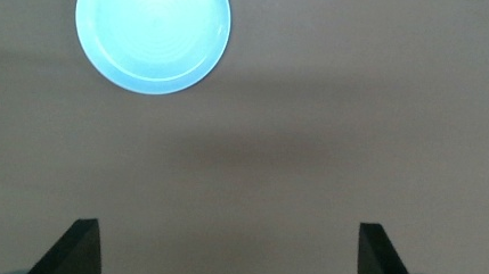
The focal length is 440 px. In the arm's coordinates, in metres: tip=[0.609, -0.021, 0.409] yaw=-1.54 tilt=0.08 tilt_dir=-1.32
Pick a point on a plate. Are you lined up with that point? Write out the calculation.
Plate: pixel (152, 9)
Where the gripper would land: (227, 88)
Error right in the picture ≈ -0.091 m
Error up in the picture ≈ 0.102 m
Picture right, in the arm's axes = (cos(yaw), sin(yaw)) = (cos(-1.54), sin(-1.54)) = (0.031, -1.000)
Picture up, in the arm's axes = (-sin(yaw), cos(yaw)) = (1.000, 0.031)
Move = error right × picture right + error up × picture up = -0.091 × (0.031, -1.000) + 0.102 × (1.000, 0.031) = (0.099, 0.094) m
Goal = tip + move = (0.609, -0.021) + (0.099, 0.094) = (0.708, 0.073) m
Length of the move = √(0.099² + 0.094²) = 0.137 m
Lined up (within 0.02 m)? 0.137 ≥ 0.02, so no
